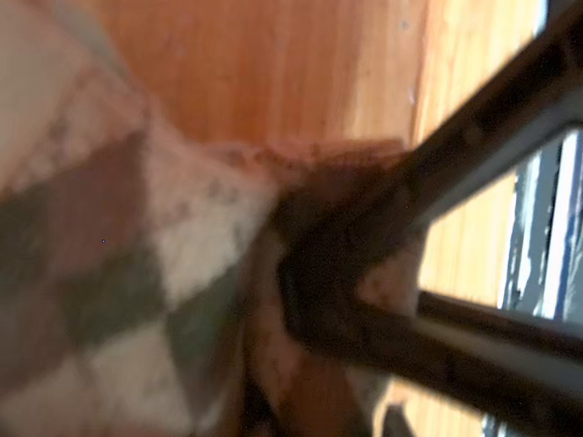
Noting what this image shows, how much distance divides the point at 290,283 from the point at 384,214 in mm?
25

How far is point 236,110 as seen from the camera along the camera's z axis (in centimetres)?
9.3

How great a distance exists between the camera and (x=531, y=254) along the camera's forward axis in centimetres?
19.4

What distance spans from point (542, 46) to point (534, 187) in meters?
0.158

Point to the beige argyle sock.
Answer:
(91, 271)

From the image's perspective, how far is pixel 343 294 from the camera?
0.082m

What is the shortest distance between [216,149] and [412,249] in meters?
0.043

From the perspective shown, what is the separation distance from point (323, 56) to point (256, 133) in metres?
0.026

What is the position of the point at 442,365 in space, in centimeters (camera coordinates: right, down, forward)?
(2.4, 2.1, 6.9)

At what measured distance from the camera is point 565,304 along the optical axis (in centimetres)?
21.7

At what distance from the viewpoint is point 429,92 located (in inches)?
5.10

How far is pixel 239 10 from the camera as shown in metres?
0.090

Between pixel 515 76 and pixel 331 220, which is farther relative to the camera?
pixel 331 220

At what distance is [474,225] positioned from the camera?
15.5cm

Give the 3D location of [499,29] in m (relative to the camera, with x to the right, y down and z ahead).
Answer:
(0.075, -0.063, 0.147)

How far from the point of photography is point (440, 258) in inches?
5.70
